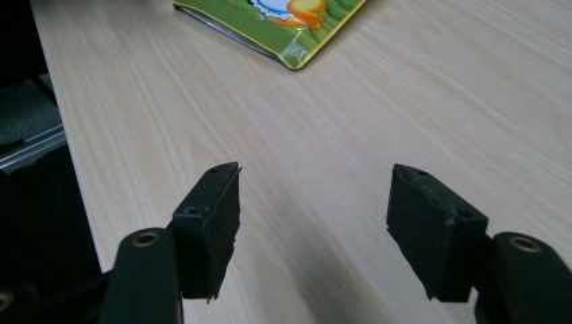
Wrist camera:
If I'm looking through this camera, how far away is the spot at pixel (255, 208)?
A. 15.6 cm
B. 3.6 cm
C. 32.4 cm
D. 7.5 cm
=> A
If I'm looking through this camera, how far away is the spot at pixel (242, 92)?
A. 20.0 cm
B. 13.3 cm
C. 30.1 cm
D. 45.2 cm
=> A
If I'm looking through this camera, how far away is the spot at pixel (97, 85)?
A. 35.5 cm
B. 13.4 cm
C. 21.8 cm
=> C
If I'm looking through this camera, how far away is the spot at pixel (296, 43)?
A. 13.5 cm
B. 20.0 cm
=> B
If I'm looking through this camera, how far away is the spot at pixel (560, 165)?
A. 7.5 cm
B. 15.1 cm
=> B
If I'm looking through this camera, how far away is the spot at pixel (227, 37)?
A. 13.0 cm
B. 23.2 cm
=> B
